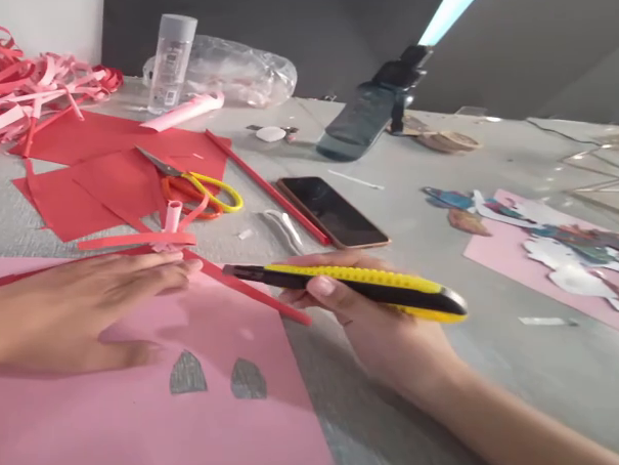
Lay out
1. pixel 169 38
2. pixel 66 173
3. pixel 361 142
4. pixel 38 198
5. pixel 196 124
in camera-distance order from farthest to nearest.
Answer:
pixel 361 142, pixel 196 124, pixel 169 38, pixel 66 173, pixel 38 198

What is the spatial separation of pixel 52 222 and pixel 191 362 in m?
0.224

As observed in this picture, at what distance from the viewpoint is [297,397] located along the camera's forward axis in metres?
0.272

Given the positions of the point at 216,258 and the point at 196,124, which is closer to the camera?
the point at 216,258

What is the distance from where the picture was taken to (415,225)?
0.540 metres

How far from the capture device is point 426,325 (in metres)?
0.266

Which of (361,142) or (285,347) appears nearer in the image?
(285,347)

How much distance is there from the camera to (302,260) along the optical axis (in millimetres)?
278

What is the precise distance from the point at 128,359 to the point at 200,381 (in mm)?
59

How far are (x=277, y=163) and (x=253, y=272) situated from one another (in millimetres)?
321

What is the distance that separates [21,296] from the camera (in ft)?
0.564

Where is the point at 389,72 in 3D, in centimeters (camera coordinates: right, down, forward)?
(11.0, -30.4, 52.2)

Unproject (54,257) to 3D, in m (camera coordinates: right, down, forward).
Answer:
(-0.230, 0.037, 0.247)

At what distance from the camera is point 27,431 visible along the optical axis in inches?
6.38

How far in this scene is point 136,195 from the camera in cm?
34.1

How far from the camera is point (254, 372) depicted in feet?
0.882

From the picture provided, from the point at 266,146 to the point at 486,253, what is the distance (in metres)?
0.367

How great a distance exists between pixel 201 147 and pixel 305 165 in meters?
0.180

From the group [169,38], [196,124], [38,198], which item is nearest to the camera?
[38,198]

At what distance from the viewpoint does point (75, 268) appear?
228 mm

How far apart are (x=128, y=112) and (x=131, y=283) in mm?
498

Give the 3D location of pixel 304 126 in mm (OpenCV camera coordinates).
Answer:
(-6, -295, 715)

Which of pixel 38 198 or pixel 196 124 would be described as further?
pixel 196 124
